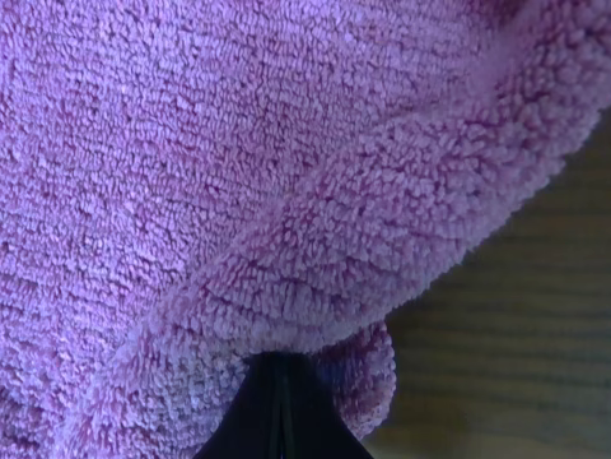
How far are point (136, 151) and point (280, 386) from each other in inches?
2.49

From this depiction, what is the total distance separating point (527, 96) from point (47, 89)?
0.109m

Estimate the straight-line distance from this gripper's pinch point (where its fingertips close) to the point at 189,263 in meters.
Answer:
0.034

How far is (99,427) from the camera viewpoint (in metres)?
0.093

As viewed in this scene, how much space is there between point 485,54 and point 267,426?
0.086 metres

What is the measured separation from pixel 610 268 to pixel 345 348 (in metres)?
0.059

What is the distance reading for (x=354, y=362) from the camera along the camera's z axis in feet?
0.306

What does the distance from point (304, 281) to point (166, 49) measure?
6.3 centimetres

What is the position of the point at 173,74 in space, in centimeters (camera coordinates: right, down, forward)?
(-3.1, -3.7, 9.5)

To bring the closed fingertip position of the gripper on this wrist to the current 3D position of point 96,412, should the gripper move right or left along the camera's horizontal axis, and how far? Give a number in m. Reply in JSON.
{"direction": "left", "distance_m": 0.042}

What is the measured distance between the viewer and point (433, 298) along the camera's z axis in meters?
0.095

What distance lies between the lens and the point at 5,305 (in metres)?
0.099

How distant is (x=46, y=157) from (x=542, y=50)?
0.372ft

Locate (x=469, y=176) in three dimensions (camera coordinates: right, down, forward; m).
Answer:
(0.033, -0.011, 0.086)

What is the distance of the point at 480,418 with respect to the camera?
3.76 inches

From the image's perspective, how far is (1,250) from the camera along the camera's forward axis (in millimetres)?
99

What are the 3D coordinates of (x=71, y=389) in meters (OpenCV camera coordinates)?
(-0.058, 0.040, 0.098)

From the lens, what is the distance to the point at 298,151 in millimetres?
95

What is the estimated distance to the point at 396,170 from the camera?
0.287 ft

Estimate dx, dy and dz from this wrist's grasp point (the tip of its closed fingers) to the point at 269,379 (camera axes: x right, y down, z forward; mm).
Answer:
(0, -7, -18)

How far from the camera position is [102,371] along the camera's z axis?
96mm
